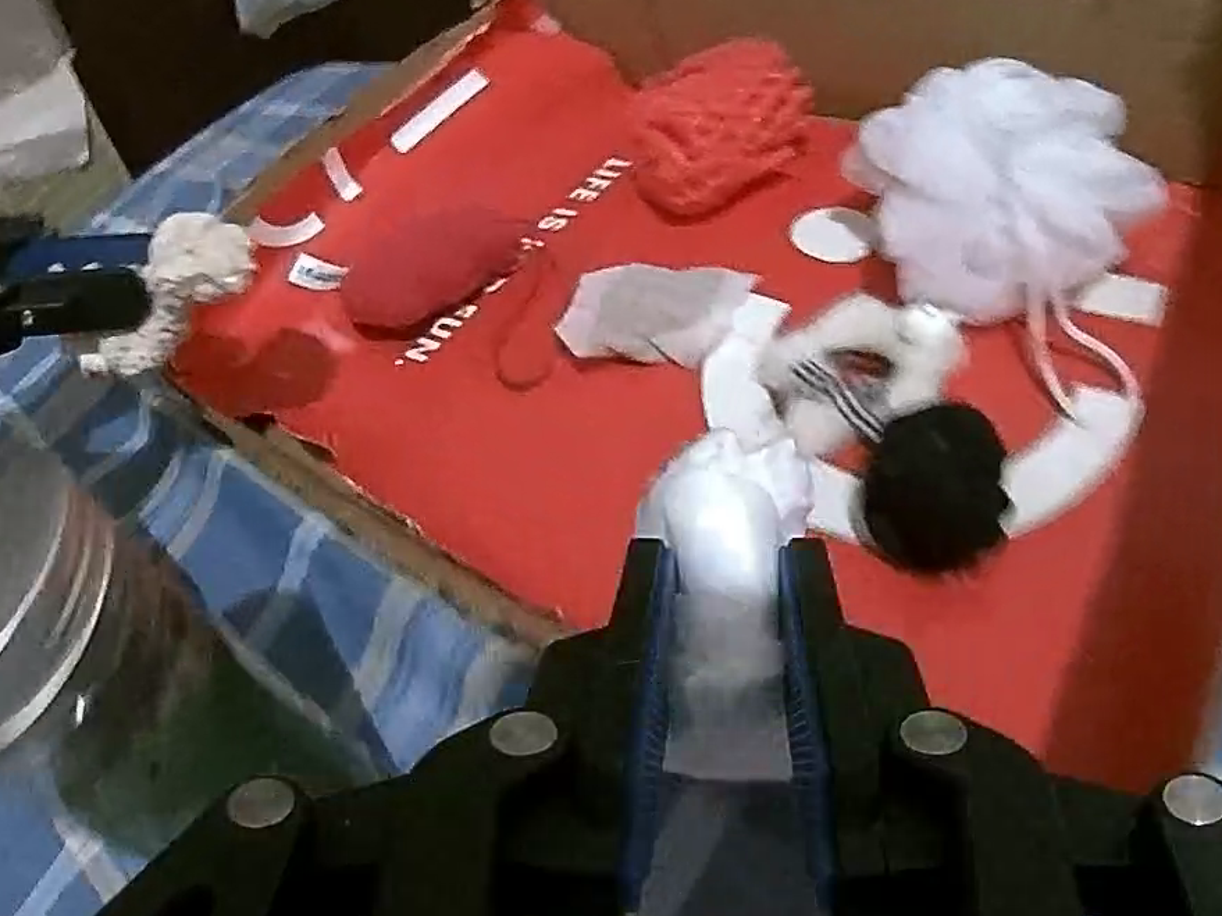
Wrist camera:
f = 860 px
For the black pom-pom at column 937, row 499 versus the white cotton wad at column 196, row 255 in the camera frame, the vertical direction is down.
To place the red cushion at column 435, row 260 at the white cotton wad at column 196, row 255, the robot would have to move it horizontally to the left in the image.
Sliding the black pom-pom at column 937, row 499 over to the red cushion at column 435, row 260 would move it in the image in this vertical direction: up.
With respect to the red cushion at column 435, row 260, the black pom-pom at column 937, row 499 is positioned to the right in the frame.
the red cushion at column 435, row 260 is the destination; in depth from the camera, the black pom-pom at column 937, row 499 goes farther
